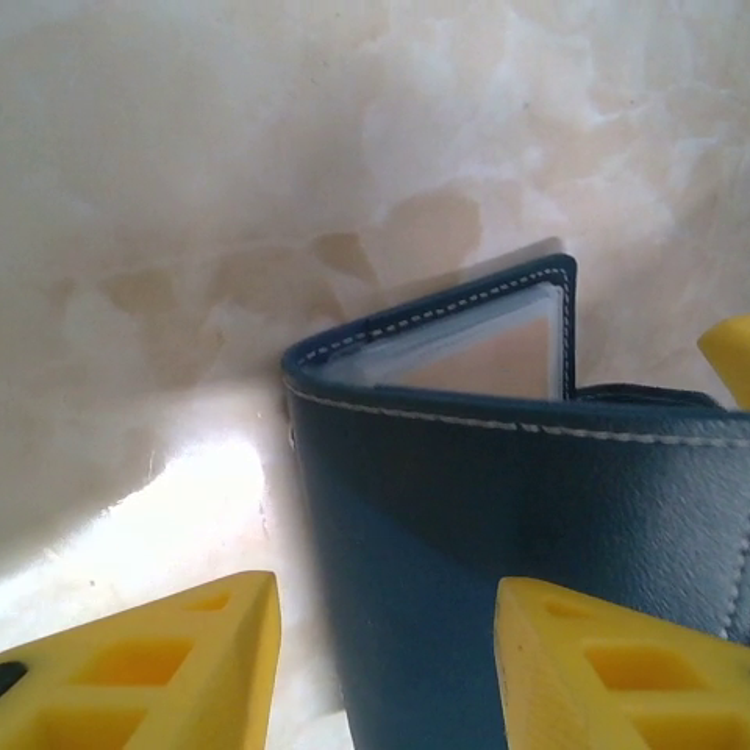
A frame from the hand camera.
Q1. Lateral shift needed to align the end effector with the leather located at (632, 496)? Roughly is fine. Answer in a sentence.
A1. The lateral offset of the leather located at (632, 496) from the gripper fingertips is 0.04 m right.

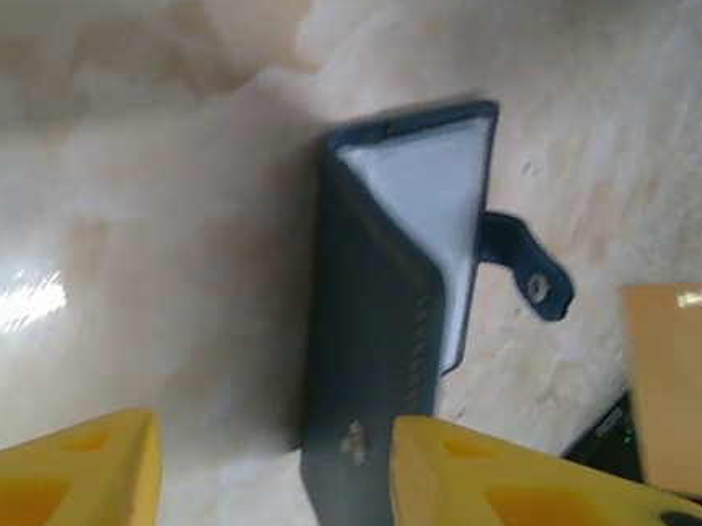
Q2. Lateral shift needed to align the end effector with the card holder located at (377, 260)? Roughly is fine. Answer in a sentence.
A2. The lateral offset of the card holder located at (377, 260) from the gripper fingertips is 0.02 m right.

